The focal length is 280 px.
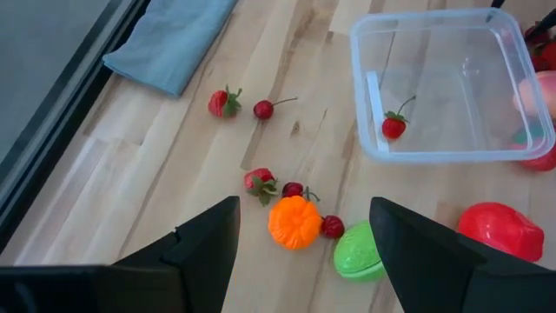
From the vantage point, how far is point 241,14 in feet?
1.354

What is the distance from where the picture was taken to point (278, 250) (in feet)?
0.975

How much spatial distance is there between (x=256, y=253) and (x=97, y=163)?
23.2cm

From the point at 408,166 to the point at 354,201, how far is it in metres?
0.073

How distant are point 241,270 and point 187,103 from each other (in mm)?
220

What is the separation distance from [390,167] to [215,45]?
0.287 meters

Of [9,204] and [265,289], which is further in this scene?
[9,204]

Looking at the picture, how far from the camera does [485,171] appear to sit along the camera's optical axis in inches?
11.98

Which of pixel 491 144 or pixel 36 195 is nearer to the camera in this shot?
pixel 491 144

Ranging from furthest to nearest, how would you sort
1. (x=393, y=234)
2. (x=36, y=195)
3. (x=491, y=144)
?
(x=36, y=195)
(x=491, y=144)
(x=393, y=234)

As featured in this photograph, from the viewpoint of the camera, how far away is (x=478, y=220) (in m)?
0.254

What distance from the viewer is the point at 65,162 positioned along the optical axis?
1.166 feet

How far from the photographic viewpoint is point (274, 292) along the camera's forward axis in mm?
284

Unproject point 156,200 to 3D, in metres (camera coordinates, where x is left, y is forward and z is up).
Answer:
(0.145, 0.328, -0.048)

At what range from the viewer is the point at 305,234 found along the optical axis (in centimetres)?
26.9

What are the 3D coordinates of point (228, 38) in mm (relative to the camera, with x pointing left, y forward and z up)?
(75, 399, 171)

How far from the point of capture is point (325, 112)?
0.346 metres
